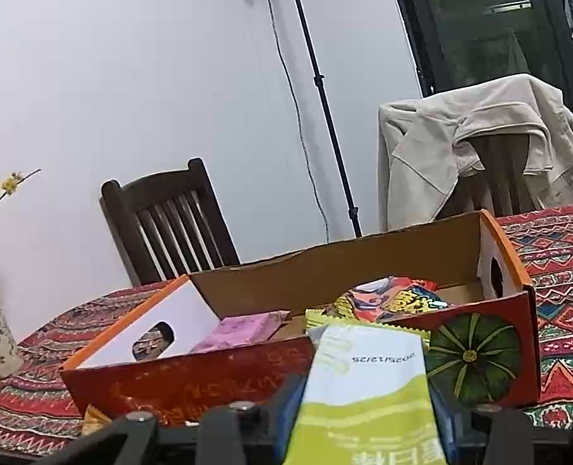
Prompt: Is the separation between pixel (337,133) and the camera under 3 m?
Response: Yes

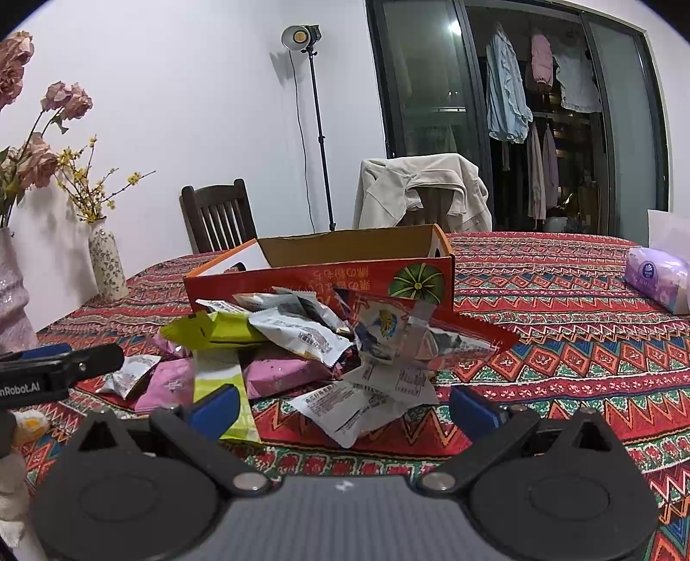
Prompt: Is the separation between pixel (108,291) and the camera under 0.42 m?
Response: No

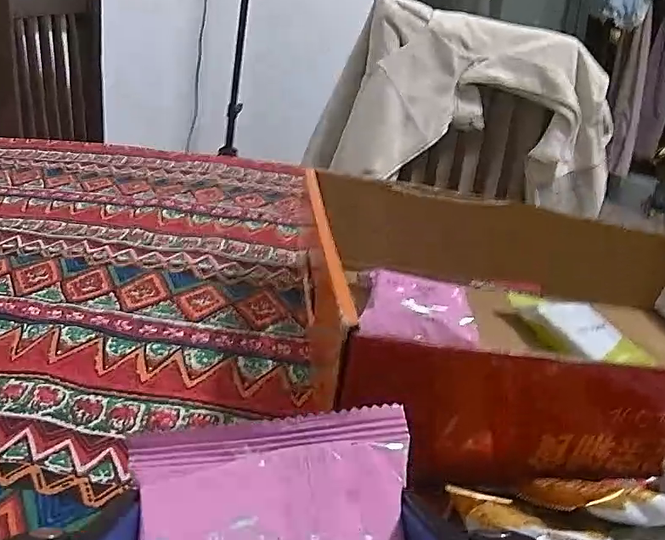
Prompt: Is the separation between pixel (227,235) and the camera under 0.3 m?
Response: No

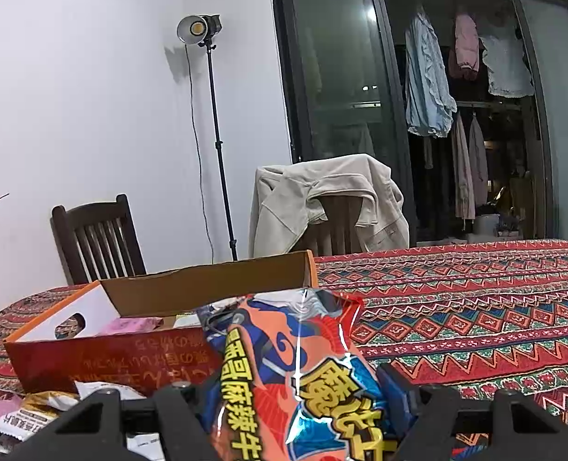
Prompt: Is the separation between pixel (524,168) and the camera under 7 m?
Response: Yes

